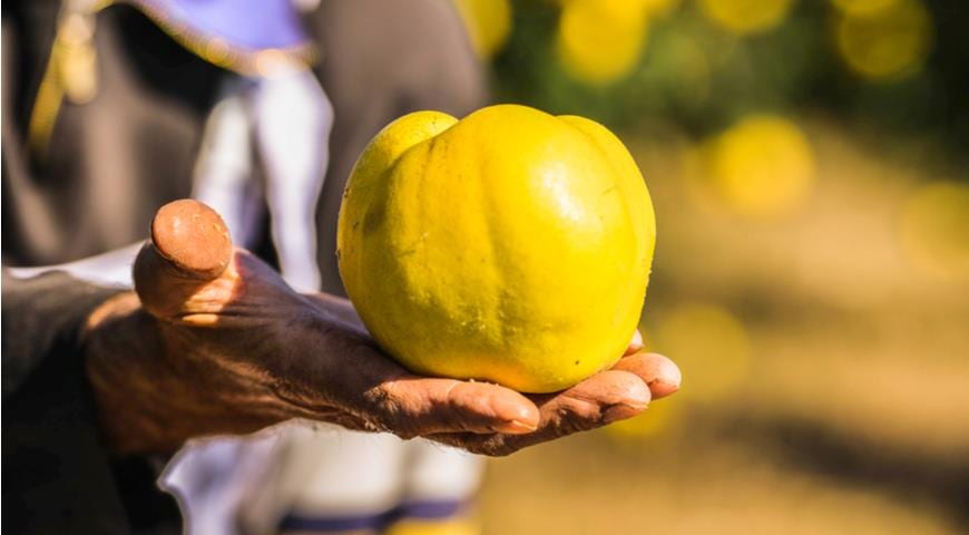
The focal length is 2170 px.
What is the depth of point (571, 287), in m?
0.653
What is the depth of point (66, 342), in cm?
81.0
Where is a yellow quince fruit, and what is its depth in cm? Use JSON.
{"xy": [497, 245], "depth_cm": 65.3}
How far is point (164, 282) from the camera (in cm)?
70.5
